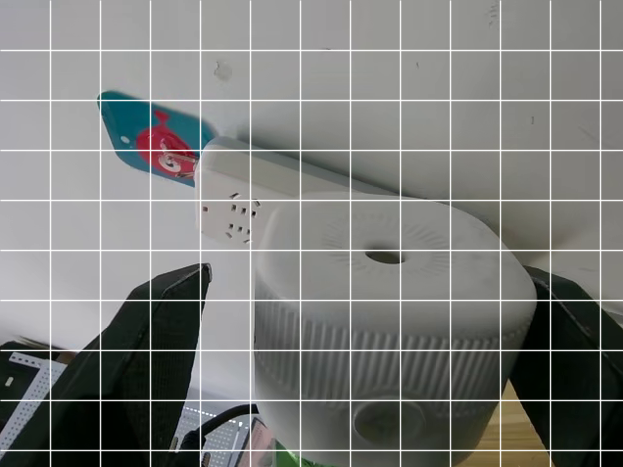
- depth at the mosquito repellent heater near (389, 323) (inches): 2.6
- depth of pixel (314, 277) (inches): 2.8
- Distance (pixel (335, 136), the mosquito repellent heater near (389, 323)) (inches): 7.1
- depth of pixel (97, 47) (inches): 8.8
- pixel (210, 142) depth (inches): 9.0
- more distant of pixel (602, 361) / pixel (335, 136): pixel (335, 136)
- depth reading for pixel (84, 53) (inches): 9.1
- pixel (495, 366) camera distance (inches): 2.8
